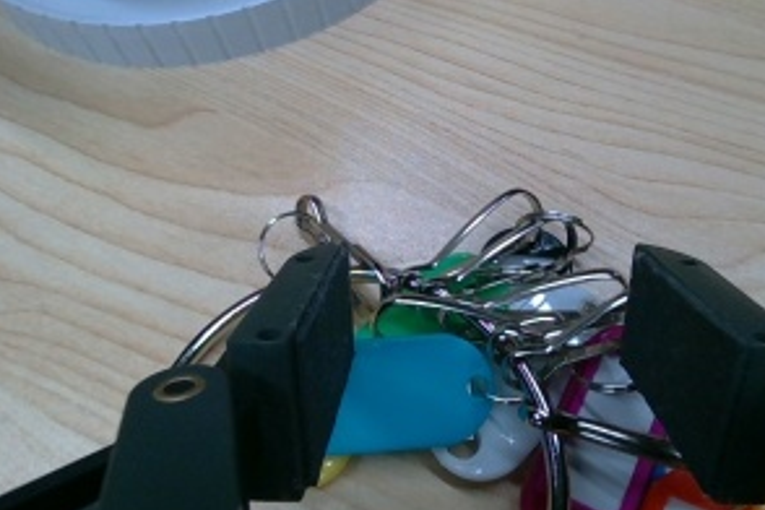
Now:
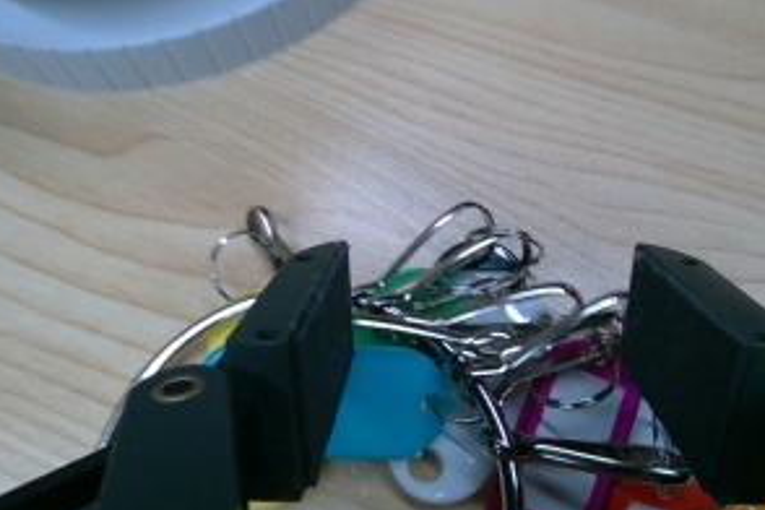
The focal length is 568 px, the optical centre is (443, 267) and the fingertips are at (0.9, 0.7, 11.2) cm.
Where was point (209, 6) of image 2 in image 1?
out of view
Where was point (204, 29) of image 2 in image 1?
[250, 8]
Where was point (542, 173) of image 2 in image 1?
[576, 146]
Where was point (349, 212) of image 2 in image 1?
[390, 181]
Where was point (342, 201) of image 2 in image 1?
[382, 172]
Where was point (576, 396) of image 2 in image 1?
[618, 381]
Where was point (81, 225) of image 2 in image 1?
[129, 191]
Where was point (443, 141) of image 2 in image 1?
[479, 116]
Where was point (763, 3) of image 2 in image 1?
out of view
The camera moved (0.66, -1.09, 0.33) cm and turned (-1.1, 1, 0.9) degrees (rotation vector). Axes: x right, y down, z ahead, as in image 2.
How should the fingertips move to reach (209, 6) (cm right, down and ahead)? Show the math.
Same point in image 1: out of view, so can't triangulate
Depth by eye: about 15.7 cm
Right of the camera = (x - centre x) * depth / focal length = (209 - 443) * 15.7 / 568 = -6.5 cm
Down from the camera = (y - centre y) * depth / focal length = (6 - 267) * 15.7 / 568 = -7.2 cm
Offset = (right, down, depth) - fingertips = (-6.5, -7.2, 15.7) - (0.9, 0.7, 11.2) = (-7.4, -7.9, 4.5) cm
Between the fingers? no
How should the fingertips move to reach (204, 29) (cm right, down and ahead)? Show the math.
Same point in image 1: (250, 8)
Lens distortion: small
Without the rotation = (250, 8) rotated by (1.1, -1, -0.9) degrees = (233, -4)
Shift in y = -4 - 29 = -33 px
Pixels from centre = -4 - 267 = -271 px
Depth = (focal length * move down - pixels from centre * move ahead) / shift = (568 * (-1.09) - (-271) * 0.33) / (-33) = (-619.12 - (-89.43)) / (-33) = -529.69 / (-33) = 16.1 cm
Right of the camera = (x - centre x) * depth / focal length = (204 - 443) * 16.1 / 568 = -6.8 cm
Down from the camera = (y - centre y) * depth / focal length = (29 - 267) * 16.1 / 568 = -6.7 cm
Offset = (right, down, depth) - fingertips = (-6.8, -6.7, 16.1) - (0.9, 0.7, 11.2) = (-7.7, -7.4, 4.9) cm
Between the fingers? no
